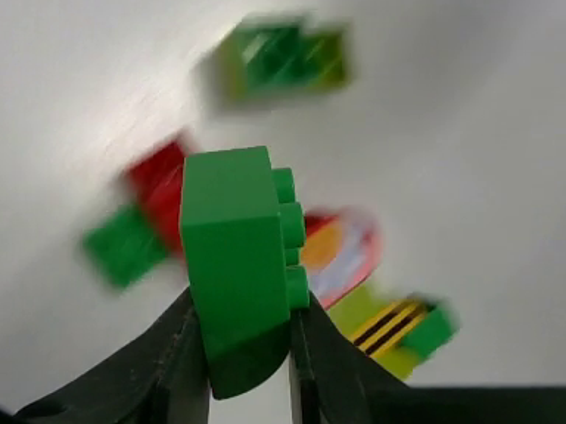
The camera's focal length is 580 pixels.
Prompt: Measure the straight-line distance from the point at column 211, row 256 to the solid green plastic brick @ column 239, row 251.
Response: approx. 0.6 cm

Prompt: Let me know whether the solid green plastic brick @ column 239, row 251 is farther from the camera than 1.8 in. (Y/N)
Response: Y

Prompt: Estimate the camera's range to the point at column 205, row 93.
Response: approx. 29.2 cm

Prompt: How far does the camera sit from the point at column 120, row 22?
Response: approx. 27.6 cm

